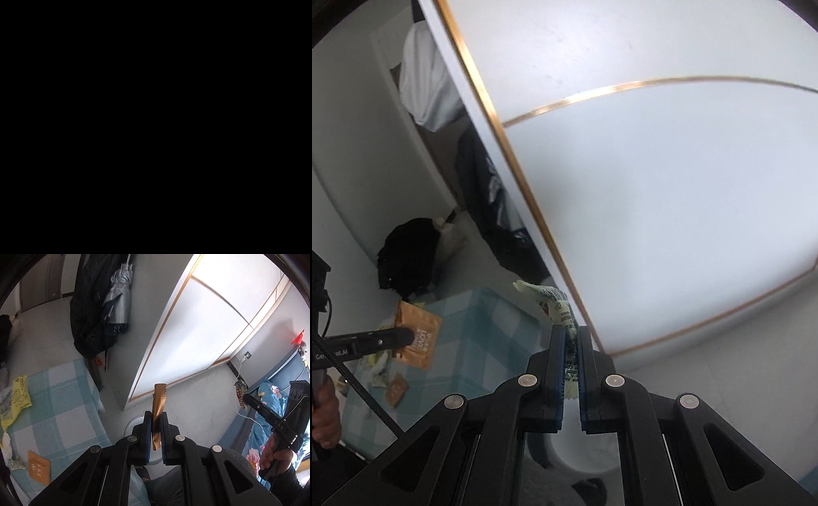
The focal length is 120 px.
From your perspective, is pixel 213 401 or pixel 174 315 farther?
pixel 213 401

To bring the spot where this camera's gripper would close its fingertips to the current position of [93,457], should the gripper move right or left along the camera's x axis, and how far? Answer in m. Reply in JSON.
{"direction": "left", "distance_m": 0.037}

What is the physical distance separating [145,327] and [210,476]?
304mm

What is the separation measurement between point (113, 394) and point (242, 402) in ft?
2.172

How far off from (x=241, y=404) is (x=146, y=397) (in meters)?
0.541

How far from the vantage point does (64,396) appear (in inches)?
8.00

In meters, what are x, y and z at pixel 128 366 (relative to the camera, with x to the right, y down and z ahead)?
(-0.095, -0.069, 0.419)

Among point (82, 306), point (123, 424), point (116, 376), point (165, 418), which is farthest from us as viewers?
point (123, 424)

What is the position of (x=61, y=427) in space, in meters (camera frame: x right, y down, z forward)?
(-0.184, 0.081, 0.172)

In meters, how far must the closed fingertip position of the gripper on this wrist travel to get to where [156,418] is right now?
0.024

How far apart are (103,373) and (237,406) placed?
4.452ft

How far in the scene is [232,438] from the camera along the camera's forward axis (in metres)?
0.647

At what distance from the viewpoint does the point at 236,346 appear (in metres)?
1.039

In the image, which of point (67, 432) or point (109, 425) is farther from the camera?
point (109, 425)

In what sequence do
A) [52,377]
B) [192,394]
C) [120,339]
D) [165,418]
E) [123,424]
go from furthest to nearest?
[192,394] → [123,424] → [120,339] → [52,377] → [165,418]

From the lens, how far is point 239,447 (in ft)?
1.592

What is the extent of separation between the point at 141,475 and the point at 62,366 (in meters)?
0.542

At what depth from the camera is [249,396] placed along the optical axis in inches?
6.86

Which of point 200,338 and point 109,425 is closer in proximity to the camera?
point 200,338

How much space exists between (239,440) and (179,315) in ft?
2.464

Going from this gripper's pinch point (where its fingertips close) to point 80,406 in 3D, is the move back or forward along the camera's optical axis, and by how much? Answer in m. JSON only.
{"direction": "forward", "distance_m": 0.079}

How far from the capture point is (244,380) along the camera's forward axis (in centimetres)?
133.1

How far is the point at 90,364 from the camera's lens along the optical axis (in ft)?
2.340

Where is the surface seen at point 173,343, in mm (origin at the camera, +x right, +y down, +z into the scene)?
(59, -131, 349)

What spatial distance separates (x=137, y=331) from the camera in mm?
302

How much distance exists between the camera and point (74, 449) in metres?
0.163

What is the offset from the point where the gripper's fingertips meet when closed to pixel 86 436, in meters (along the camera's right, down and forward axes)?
(-0.129, 0.061, 0.055)
